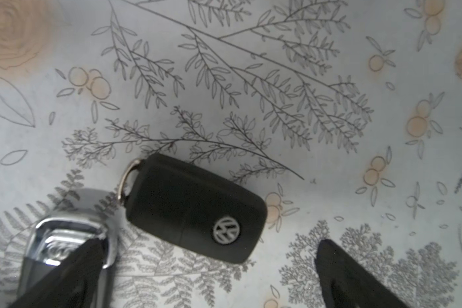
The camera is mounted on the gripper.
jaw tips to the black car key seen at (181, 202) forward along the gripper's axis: 1.1 cm.
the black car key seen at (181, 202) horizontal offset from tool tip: 1.2 cm left.
